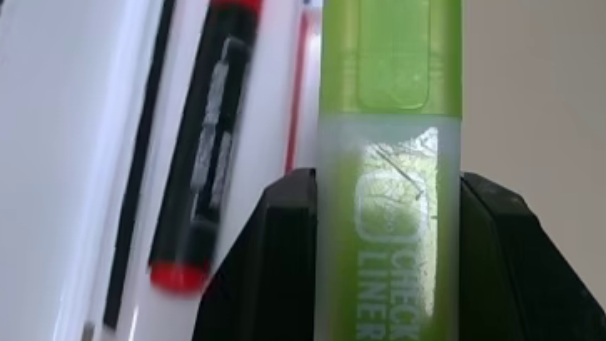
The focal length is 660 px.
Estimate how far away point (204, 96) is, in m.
0.204
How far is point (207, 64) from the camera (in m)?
0.208
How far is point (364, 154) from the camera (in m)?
0.104
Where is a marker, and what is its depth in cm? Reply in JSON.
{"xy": [191, 216], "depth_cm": 19.1}
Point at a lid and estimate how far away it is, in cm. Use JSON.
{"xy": [391, 9], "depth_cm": 10.5}
